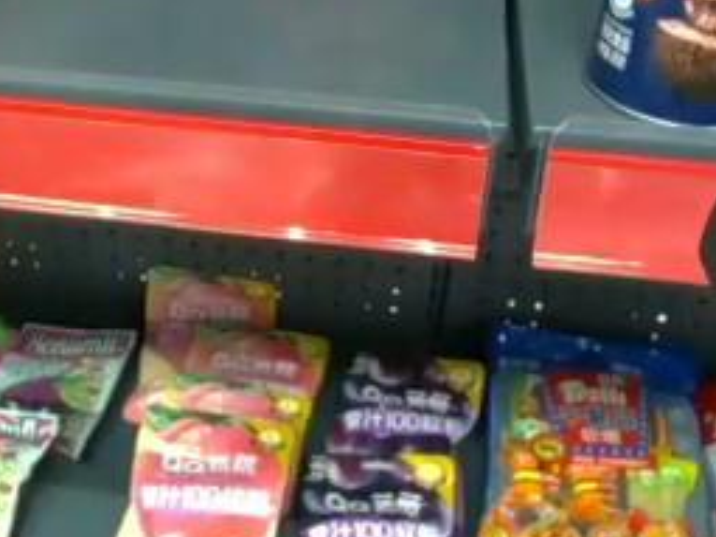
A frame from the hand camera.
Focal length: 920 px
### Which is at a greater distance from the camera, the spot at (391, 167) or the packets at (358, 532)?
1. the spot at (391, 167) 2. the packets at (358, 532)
2. the packets at (358, 532)

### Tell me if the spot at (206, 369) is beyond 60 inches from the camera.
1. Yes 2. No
2. No

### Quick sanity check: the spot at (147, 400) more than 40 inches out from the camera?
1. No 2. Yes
1. No

